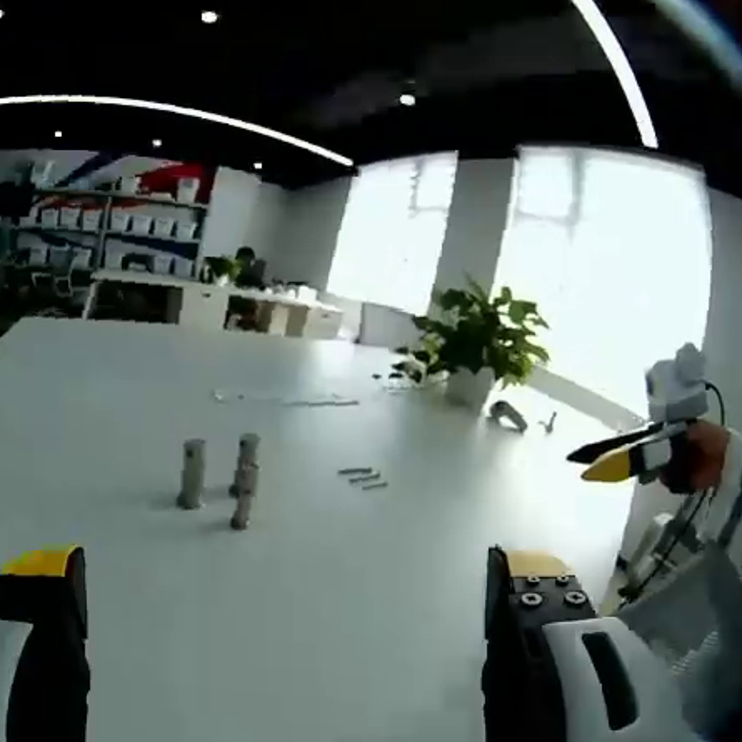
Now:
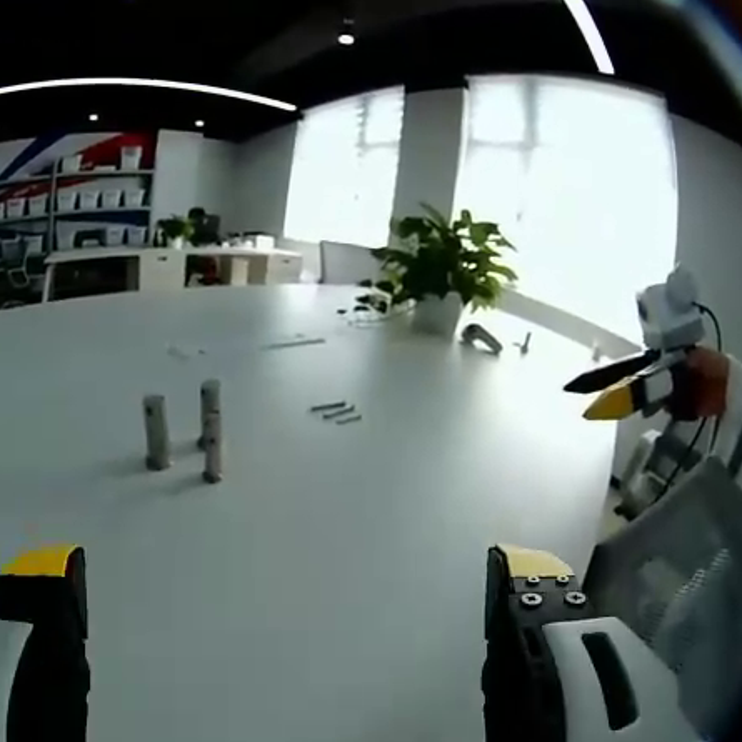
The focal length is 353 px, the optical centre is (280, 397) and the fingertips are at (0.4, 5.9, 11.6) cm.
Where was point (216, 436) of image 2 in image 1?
[251, 488]
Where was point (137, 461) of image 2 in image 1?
[167, 496]
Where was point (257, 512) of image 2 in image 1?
[280, 563]
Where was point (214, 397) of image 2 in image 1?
[252, 451]
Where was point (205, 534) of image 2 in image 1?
[229, 577]
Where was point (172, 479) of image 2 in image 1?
[200, 519]
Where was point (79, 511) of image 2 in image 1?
[100, 531]
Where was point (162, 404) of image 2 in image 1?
[202, 448]
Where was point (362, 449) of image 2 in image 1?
[384, 515]
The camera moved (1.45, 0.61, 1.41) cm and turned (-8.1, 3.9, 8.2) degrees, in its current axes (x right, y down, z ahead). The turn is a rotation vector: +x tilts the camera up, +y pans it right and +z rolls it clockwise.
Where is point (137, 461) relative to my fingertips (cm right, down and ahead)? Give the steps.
Same point in image 1: (167, 496)
Lens distortion: too large to triangulate
Estimated depth: about 30.4 cm
Right of the camera: about -13.2 cm
Down from the camera: about 5.9 cm
Offset = (right, down, depth) - fingertips = (-13.2, 5.9, 30.4) - (0.4, 5.9, 11.6) = (-13.6, 0.0, 18.8) cm
Is that point where the fingertips would close? no
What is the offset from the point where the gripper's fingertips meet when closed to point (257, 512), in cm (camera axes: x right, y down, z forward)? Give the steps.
Same point in image 1: (280, 563)
Lens distortion: too large to triangulate
Estimated depth: about 26.6 cm
Right of the camera: about -1.8 cm
Down from the camera: about 9.1 cm
Offset = (right, down, depth) - fingertips = (-1.8, 9.1, 26.6) - (0.4, 5.9, 11.6) = (-2.2, 3.2, 15.0) cm
Is that point where the fingertips would close? no
